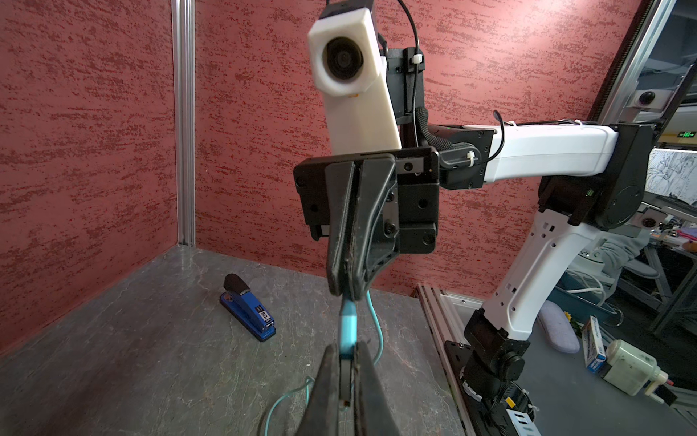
Could you tell me the side and height adjustment to line the gripper up with the teal plug at (347, 332)? Answer: Shift 1 millimeter right and 8 millimeters up.
